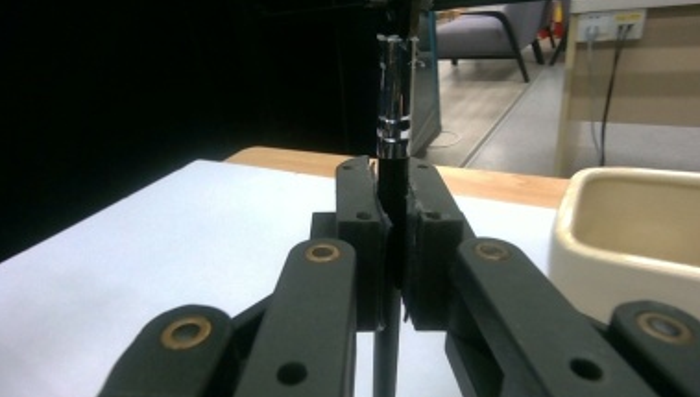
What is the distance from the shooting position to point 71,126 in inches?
42.08

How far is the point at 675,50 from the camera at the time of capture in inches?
46.37

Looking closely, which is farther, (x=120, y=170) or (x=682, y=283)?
(x=120, y=170)

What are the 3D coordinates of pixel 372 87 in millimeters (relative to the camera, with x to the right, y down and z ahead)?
(83, -413, 1500)

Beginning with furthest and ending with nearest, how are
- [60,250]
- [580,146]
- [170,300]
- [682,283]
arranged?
[580,146]
[60,250]
[170,300]
[682,283]

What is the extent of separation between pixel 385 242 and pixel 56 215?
1236mm

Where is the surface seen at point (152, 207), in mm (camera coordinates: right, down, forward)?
(-248, 12, 506)

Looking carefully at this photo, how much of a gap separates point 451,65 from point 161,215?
385.0 cm

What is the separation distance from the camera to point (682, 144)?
1.86 meters

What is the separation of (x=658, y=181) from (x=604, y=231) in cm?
3.8

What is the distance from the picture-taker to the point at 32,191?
1.00 meters

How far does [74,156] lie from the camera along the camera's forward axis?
107.8 centimetres

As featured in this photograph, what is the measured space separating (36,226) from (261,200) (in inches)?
34.44

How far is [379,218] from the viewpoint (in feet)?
0.28

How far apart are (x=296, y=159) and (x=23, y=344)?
38.7 centimetres

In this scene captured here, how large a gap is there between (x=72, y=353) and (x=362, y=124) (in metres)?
1.33

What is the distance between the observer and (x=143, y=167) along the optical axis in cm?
124.8

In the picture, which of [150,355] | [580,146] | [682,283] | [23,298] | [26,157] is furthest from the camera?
[580,146]

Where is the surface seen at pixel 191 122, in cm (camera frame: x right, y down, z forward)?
(-54.1, -25.9, 137.6)

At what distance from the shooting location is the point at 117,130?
46.07 inches

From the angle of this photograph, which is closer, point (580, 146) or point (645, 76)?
point (645, 76)

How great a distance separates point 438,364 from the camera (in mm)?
247

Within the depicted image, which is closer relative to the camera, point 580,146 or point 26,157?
point 26,157
